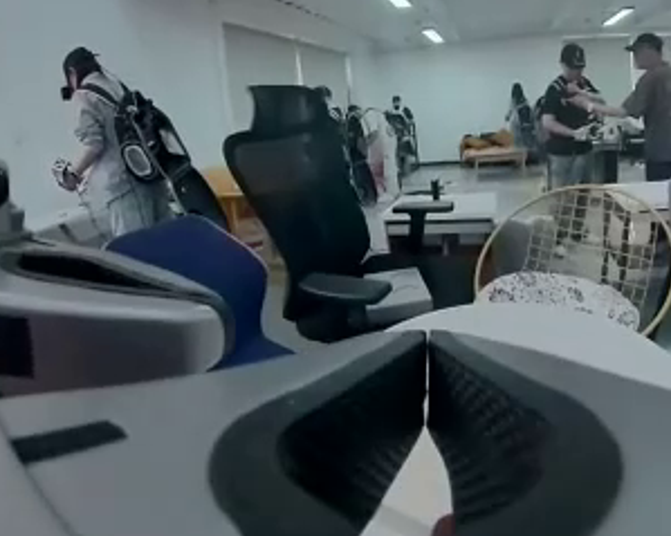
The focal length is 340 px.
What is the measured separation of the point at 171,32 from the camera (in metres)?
2.60

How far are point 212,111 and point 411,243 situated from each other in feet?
9.54

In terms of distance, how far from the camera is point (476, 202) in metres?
1.68

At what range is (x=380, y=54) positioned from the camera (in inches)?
179.02

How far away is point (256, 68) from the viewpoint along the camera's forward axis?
366.0 cm

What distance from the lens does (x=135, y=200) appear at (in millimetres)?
1444

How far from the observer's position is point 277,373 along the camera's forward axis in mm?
86

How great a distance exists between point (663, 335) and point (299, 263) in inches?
59.33

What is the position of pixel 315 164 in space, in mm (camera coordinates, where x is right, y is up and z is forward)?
(-80, 355, 1177)

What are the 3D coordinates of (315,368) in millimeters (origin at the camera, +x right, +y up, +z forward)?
(-5, -25, 90)

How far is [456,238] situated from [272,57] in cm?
358.0

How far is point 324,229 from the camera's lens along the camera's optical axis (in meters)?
1.18

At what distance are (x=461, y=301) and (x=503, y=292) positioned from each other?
14.5cm

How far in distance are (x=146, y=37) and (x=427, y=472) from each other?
3.40 m

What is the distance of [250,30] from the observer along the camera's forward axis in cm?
340.7

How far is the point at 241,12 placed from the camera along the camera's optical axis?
318.2 centimetres

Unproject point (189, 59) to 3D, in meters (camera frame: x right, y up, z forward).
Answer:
(-1.502, 1.851, 2.861)

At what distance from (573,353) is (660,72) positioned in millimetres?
2315
